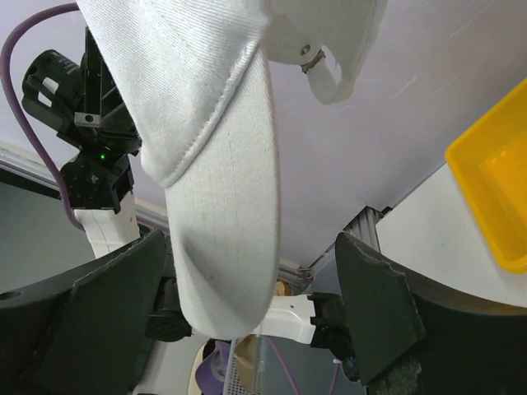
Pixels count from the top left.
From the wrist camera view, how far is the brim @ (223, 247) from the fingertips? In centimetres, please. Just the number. 2.6
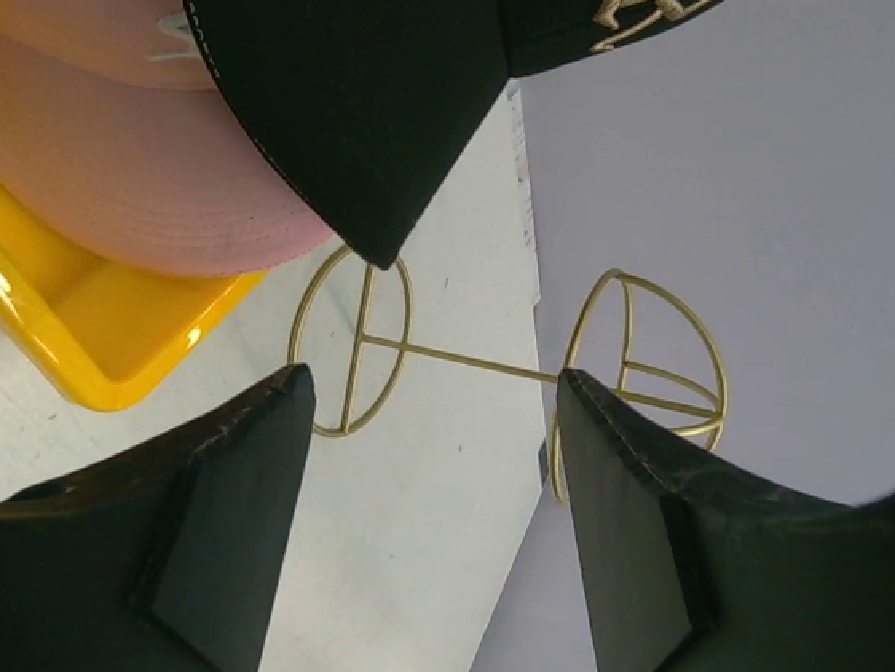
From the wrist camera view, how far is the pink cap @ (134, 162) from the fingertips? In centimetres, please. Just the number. 14.3
